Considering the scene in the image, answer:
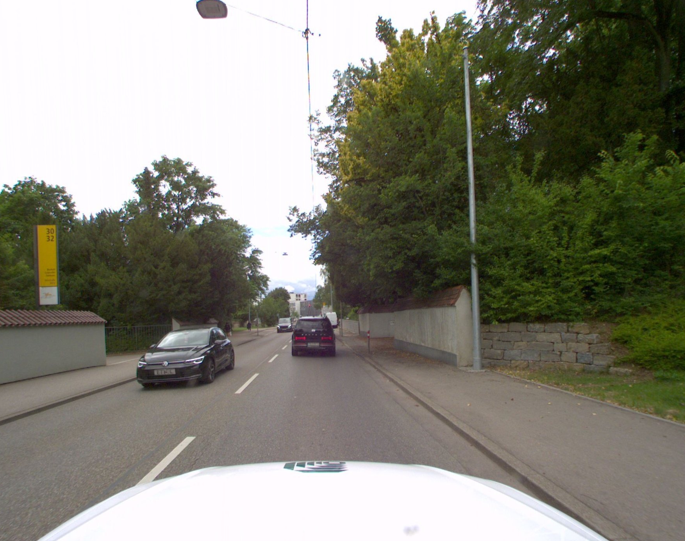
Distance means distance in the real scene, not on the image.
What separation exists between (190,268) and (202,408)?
2227 centimetres

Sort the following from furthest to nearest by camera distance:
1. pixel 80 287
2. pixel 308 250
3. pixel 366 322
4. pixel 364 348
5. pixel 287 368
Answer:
pixel 366 322
pixel 80 287
pixel 364 348
pixel 308 250
pixel 287 368

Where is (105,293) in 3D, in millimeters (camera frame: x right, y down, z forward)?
(-14219, 1325, 21478)

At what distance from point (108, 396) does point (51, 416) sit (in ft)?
6.05

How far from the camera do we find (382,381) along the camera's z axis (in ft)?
30.1

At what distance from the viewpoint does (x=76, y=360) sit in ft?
39.9

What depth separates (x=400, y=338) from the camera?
17357 millimetres

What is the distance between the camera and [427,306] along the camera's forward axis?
12.9 metres

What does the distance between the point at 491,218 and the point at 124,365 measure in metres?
14.1

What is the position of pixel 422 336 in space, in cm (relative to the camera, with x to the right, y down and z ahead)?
(282, 239, 1375)

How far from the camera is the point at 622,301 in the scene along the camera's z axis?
9181 millimetres

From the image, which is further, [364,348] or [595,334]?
[364,348]

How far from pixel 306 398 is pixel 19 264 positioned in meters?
12.0

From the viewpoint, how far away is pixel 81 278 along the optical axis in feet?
71.6

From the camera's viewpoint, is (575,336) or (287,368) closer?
(575,336)

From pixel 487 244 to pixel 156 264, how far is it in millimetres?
18986

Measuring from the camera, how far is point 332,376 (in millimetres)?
10069

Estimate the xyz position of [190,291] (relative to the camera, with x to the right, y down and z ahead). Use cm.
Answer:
(-1093, 151, 2618)

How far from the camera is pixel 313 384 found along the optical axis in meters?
8.84

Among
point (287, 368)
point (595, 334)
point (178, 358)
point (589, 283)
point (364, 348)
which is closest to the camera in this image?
point (595, 334)

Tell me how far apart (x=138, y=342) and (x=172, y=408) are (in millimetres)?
18038

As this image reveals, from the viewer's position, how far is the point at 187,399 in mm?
6902

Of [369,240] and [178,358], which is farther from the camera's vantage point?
[369,240]
